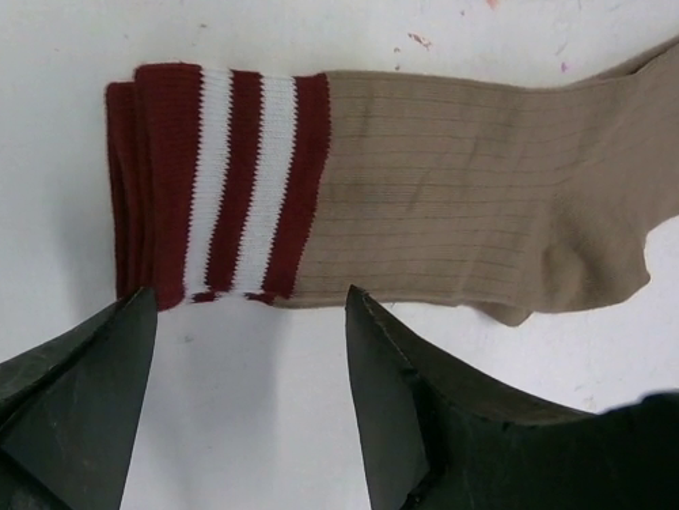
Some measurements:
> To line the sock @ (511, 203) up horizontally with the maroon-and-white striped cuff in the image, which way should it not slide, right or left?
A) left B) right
B) right
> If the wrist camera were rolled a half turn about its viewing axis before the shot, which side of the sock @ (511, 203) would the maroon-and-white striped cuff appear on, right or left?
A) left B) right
B) right
